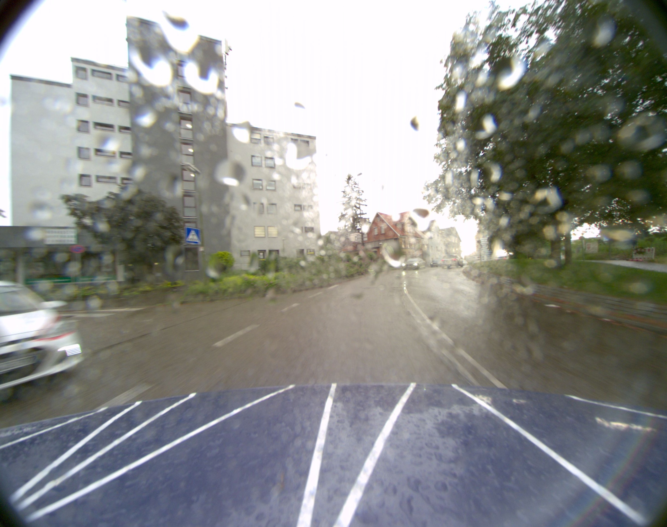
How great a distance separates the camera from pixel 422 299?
9230mm

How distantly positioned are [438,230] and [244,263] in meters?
44.0

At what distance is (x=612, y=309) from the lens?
569 centimetres

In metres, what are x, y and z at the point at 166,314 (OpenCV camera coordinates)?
(-6.20, 1.79, 8.65)

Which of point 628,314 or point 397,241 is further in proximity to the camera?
point 397,241

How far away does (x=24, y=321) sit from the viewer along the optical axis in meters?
3.47

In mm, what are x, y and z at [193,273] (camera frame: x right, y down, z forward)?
(-14443, 808, 24014)

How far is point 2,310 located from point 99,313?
7056mm

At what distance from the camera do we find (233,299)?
10524 millimetres

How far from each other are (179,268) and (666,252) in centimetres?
4366

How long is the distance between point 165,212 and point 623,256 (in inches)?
1563

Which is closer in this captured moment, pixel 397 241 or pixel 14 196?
pixel 14 196

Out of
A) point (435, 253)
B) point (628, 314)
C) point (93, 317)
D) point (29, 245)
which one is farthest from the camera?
point (435, 253)

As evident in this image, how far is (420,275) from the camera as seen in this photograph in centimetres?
1920

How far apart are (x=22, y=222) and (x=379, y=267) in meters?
34.5

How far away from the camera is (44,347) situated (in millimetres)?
3204

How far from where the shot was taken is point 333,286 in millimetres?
14641

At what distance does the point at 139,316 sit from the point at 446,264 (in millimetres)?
27053

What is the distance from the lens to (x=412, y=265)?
94.5 ft

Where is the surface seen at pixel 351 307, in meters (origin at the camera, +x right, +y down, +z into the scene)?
(0.59, 1.46, 8.37)

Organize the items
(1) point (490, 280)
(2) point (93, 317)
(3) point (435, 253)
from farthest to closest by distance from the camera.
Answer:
1. (3) point (435, 253)
2. (1) point (490, 280)
3. (2) point (93, 317)

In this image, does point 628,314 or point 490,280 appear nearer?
point 628,314

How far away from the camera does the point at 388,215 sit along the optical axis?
4551 centimetres
